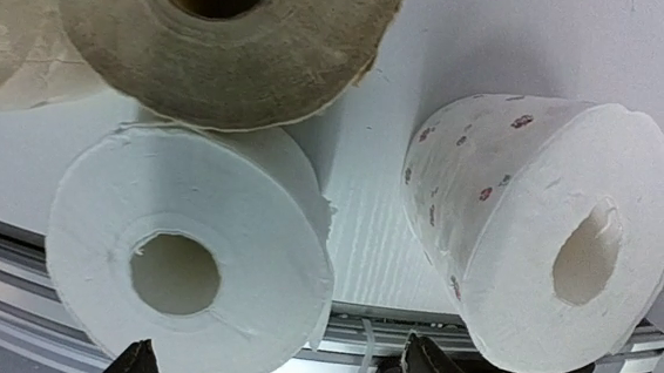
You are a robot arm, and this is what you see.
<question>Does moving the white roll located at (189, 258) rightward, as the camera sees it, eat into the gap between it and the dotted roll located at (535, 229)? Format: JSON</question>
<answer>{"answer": "yes"}</answer>
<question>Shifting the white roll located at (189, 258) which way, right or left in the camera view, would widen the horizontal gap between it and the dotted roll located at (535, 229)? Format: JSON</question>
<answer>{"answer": "left"}</answer>
